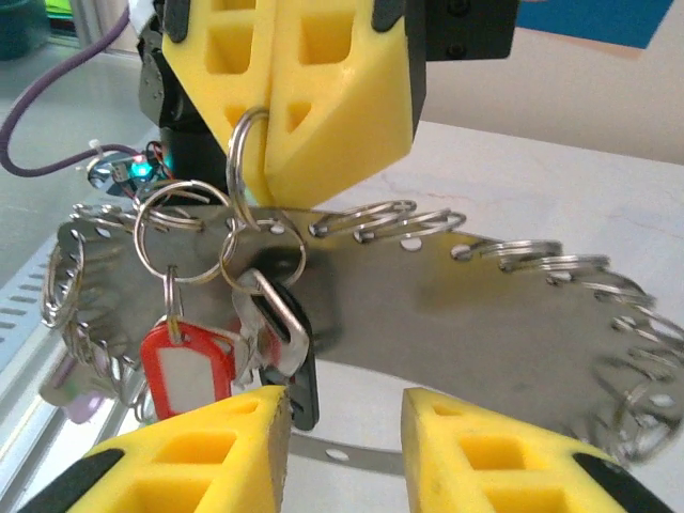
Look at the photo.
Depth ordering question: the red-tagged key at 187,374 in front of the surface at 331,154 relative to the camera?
No
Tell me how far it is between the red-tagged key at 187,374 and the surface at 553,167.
The 3D distance between the red-tagged key at 187,374 and the surface at 553,167 comes to 57.0cm.
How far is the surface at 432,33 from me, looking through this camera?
The depth of the surface at 432,33 is 12.9cm.
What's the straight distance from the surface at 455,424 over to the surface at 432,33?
The actual distance between the surface at 455,424 and the surface at 432,33 is close to 11.4cm.
